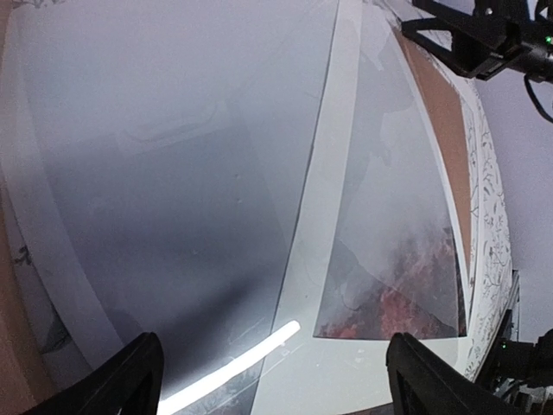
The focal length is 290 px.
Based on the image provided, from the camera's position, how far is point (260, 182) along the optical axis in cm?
13.4

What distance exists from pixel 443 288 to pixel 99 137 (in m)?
0.28

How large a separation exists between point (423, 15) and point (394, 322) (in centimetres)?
37.7

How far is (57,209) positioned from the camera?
8.6cm

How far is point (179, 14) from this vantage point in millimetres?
119

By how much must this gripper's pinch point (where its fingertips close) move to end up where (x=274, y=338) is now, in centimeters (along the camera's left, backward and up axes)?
(0.0, -3.5, -1.2)

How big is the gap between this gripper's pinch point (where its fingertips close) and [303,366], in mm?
55

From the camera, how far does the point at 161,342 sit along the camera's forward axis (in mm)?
101

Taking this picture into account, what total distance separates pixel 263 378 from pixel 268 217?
0.253 ft

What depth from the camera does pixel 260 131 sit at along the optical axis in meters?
0.14

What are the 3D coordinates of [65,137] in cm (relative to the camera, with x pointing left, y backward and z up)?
(7.8, -8.9, 2.5)

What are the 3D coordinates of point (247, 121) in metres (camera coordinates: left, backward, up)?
(0.012, -0.134, 0.038)

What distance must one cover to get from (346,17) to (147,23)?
15.5 centimetres

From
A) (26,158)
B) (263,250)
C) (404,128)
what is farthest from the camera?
(404,128)

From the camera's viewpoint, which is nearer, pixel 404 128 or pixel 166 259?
pixel 166 259

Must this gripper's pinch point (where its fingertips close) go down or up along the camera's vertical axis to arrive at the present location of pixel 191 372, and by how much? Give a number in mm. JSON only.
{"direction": "down", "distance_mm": 18}

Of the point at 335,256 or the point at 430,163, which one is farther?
the point at 430,163

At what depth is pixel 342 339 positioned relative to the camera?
0.501 feet

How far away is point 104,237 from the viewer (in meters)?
0.10

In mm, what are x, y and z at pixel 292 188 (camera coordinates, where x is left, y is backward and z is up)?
(-9, -144, 7)

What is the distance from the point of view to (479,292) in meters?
0.30

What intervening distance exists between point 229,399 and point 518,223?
571 millimetres

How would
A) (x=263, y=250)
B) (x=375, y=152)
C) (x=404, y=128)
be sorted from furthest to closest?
(x=404, y=128) → (x=375, y=152) → (x=263, y=250)

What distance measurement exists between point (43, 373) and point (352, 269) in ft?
0.52

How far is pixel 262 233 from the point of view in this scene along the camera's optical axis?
132mm

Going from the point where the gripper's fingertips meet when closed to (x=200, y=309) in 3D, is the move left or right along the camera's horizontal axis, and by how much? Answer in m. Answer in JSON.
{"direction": "left", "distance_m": 0.030}

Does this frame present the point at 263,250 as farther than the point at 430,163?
No
